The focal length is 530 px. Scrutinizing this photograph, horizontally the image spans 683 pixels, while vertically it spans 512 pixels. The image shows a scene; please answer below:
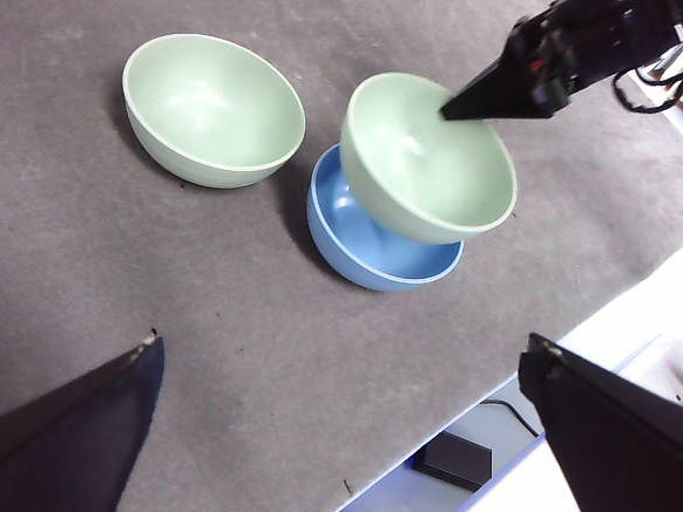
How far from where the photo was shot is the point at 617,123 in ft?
2.658

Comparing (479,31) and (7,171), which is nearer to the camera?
(7,171)

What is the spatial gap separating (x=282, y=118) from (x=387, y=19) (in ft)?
1.071

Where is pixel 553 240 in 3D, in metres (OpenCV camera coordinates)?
(0.232, -0.017, 0.585)

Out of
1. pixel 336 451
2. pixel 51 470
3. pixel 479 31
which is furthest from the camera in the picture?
pixel 479 31

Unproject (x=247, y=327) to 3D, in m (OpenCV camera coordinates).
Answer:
(-0.066, 0.050, 0.376)

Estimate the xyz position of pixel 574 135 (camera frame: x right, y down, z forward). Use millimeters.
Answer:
(321, -167, 732)

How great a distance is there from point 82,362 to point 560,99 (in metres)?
0.355

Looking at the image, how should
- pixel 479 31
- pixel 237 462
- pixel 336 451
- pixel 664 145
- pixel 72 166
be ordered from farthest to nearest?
pixel 664 145
pixel 479 31
pixel 72 166
pixel 336 451
pixel 237 462

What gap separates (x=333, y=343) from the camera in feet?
1.309

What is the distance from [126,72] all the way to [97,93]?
0.072 meters

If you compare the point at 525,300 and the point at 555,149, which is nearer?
the point at 525,300

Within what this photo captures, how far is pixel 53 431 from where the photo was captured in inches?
3.51

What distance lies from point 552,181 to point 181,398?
1.666ft

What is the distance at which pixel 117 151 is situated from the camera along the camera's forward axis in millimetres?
407

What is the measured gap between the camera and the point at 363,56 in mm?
614

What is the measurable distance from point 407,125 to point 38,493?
40.4cm

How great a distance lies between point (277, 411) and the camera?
35.5 cm

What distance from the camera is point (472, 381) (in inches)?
17.16

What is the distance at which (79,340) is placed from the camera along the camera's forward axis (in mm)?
326

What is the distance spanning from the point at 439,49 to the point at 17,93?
50.1cm

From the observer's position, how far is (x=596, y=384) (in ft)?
0.338

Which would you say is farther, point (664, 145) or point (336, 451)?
point (664, 145)
